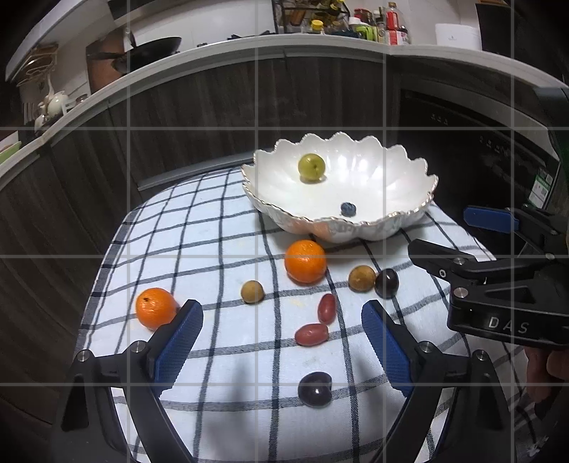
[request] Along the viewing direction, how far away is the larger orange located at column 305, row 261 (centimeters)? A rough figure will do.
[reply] Approx. 21 cm.
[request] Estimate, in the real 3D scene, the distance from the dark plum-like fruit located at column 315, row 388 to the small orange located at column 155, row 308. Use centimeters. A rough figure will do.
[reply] Approx. 16 cm.
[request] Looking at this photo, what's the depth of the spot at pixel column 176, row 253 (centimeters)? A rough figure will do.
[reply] Approx. 28 cm.
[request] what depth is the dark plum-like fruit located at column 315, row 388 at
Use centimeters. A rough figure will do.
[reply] Approx. 13 cm.
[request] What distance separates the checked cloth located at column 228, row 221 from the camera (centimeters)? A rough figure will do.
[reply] Approx. 33 cm.
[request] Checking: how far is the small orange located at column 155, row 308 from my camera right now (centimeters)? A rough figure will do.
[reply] Approx. 18 cm.
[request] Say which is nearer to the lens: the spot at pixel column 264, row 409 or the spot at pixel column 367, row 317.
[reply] The spot at pixel column 367, row 317.
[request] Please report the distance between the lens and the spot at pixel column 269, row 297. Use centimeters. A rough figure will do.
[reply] Approx. 22 cm.
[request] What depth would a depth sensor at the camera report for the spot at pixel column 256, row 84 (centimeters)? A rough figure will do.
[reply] Approx. 53 cm.
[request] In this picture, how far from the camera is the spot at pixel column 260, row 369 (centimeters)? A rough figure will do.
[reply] Approx. 16 cm.
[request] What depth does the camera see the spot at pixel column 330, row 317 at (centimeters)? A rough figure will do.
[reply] Approx. 19 cm.
